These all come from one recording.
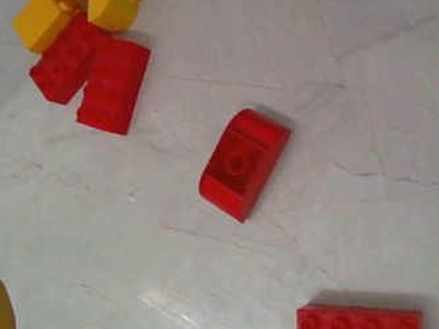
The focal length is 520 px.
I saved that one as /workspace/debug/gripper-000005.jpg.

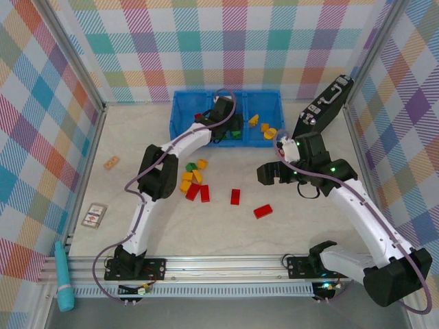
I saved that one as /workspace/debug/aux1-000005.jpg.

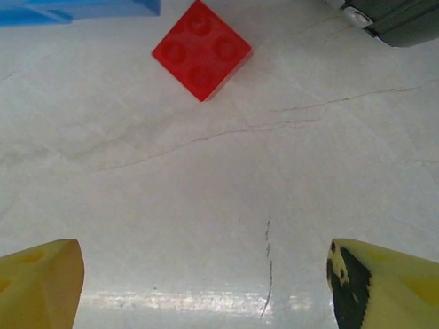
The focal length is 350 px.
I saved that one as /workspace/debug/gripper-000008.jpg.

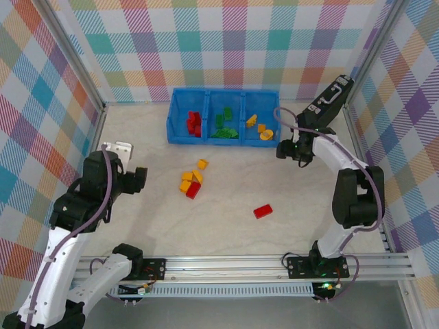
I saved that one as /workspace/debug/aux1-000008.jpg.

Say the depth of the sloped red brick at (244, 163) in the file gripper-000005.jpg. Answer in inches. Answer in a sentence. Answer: It's about 11.9 inches away.
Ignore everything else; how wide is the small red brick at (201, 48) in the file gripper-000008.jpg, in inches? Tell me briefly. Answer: Close to 1.3 inches.
